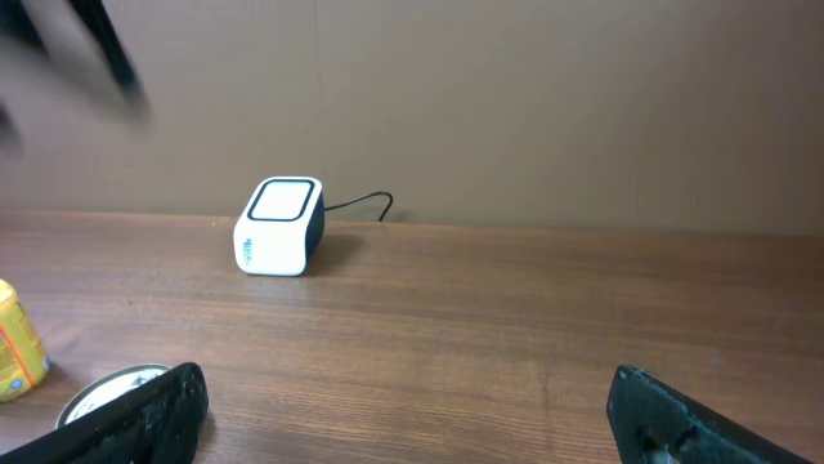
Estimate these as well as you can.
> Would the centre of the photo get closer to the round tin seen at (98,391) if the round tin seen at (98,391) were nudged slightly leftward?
no
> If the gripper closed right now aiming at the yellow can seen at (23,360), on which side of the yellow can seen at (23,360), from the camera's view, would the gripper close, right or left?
right
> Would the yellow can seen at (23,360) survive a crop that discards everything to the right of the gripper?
yes
